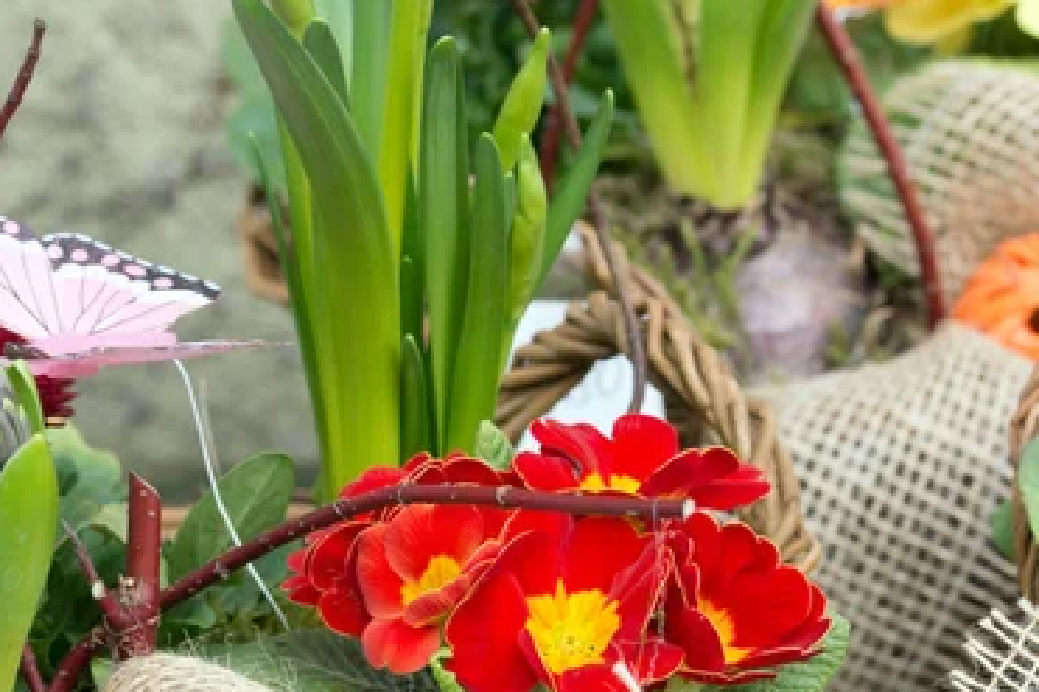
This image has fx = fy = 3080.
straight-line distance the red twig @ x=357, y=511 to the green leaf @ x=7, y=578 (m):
0.067
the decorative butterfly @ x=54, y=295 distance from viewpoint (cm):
61.6
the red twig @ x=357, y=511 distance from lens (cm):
57.8
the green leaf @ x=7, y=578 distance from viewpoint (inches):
22.4
